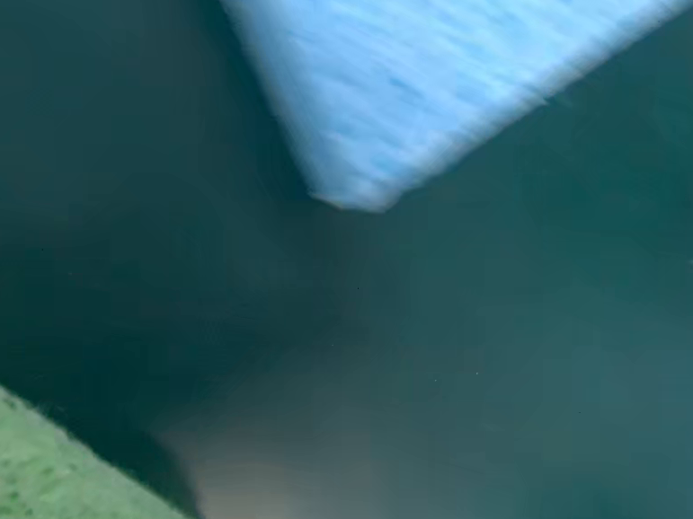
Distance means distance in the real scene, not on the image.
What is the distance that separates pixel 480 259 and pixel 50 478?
3.99 inches

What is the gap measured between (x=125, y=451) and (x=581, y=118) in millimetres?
128

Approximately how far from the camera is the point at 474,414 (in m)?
0.150

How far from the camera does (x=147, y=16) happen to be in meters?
0.105

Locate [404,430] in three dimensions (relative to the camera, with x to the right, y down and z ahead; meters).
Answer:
(0.011, 0.035, 0.141)

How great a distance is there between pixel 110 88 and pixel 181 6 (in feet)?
0.066

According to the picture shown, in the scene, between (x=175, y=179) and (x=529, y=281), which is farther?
(x=529, y=281)

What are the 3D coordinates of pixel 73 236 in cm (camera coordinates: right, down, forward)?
(-4.9, -0.4, 10.1)

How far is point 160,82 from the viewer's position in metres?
0.107

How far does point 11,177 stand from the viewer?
0.095 m

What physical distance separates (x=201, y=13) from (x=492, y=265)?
85mm

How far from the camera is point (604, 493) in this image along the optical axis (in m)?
0.173

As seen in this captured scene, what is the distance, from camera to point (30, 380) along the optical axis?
0.327 ft

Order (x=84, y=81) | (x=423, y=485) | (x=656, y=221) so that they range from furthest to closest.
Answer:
(x=656, y=221) > (x=423, y=485) > (x=84, y=81)

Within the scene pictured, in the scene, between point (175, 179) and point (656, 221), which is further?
point (656, 221)

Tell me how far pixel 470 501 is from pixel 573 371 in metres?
0.040

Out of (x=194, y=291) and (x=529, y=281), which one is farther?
(x=529, y=281)

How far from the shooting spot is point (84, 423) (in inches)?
4.15

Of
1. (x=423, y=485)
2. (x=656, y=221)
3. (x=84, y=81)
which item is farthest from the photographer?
(x=656, y=221)

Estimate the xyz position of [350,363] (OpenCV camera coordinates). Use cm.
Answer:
(-0.1, 2.0, 13.2)

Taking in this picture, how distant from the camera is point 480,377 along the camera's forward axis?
15.0 cm

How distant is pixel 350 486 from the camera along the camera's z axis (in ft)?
0.442
